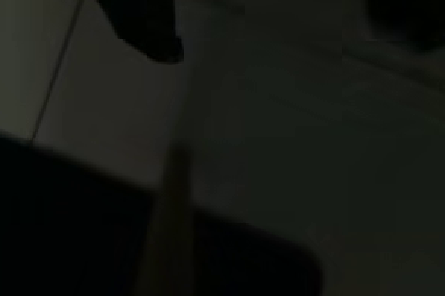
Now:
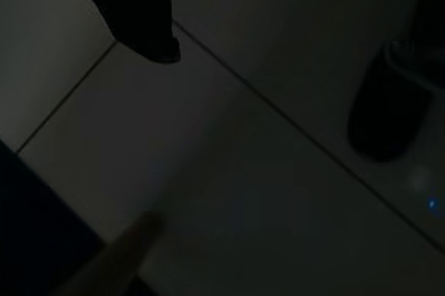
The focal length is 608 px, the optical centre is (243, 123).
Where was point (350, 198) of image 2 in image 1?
[341, 68]
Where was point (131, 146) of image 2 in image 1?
[131, 97]
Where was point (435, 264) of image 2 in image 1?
[432, 97]
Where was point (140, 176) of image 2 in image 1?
[151, 120]
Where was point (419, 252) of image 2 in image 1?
[416, 91]
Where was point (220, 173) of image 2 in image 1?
[221, 90]
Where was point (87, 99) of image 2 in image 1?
[73, 70]
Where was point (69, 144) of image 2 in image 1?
[75, 117]
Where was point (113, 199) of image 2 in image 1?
[135, 149]
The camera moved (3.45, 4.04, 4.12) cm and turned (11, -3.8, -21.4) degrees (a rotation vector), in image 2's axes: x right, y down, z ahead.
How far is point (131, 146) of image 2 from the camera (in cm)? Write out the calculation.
Same point in image 1: (131, 97)
Lens distortion: small
Corrected for the turn = (131, 97) rotated by (-11, 3.8, 21.4) degrees = (167, 180)
Parallax in x = 167 - 131 = 36 px
Pixels from centre = 167 - 243 = -76 px
Depth = (focal length · move right - pixels from centre · move ahead) / parallax = (608 · 3.45 - (-76) · 4.12) / 36 = (2097.6 - (-313.12)) / 36 = 2410.72 / 36 = 67.0 cm
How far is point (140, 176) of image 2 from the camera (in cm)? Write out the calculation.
Same point in image 1: (151, 120)
Lens distortion: small
Corrected for the turn = (151, 120) rotated by (-11, 3.8, 21.4) degrees = (176, 209)
Parallax in x = 176 - 140 = 36 px
Pixels from centre = 176 - 243 = -67 px
Depth = (focal length · move right - pixels from centre · move ahead) / parallax = (608 · 3.45 - (-67) · 4.12) / 36 = (2097.6 - (-276.04)) / 36 = 2373.64 / 36 = 65.9 cm
